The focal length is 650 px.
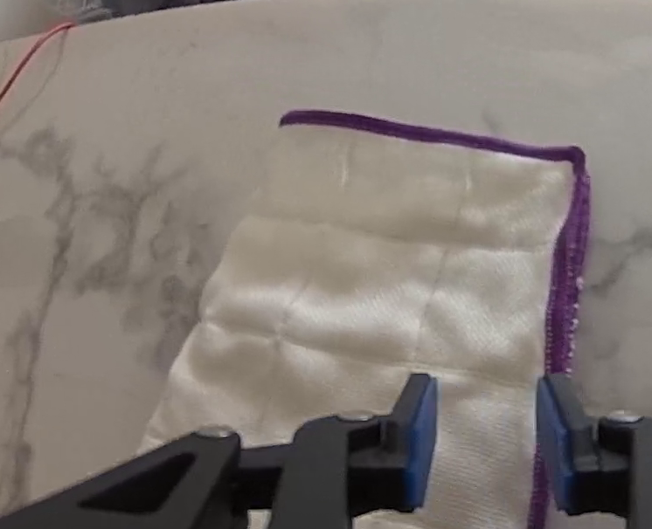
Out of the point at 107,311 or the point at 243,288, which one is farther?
the point at 107,311

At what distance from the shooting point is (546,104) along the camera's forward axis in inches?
10.09

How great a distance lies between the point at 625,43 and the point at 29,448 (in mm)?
327

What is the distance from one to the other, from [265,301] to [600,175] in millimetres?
135

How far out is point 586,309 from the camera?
0.199m

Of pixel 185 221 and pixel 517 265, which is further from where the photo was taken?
pixel 185 221

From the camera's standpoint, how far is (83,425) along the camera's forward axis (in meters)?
0.261

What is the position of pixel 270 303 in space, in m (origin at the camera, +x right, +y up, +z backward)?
(-0.021, -0.014, -0.243)

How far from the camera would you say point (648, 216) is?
0.208 meters

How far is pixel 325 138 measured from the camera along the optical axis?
0.845ft

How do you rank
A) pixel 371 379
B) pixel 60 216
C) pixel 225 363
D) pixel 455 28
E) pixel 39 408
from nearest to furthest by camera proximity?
pixel 371 379 → pixel 225 363 → pixel 39 408 → pixel 455 28 → pixel 60 216

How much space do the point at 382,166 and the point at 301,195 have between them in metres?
0.035

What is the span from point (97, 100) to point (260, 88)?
0.144 m

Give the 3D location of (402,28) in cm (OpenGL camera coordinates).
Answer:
(3.7, 12.4, -32.7)

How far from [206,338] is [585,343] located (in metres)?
0.137

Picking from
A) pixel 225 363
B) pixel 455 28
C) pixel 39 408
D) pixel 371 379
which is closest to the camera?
pixel 371 379

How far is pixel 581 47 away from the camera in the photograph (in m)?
0.268

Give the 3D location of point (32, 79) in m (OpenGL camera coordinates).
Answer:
(-0.255, 0.146, -0.495)

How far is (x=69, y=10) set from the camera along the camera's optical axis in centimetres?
90.1

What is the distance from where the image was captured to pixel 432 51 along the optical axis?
305 millimetres

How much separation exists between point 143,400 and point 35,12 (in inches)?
37.11

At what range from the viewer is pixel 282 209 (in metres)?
0.261
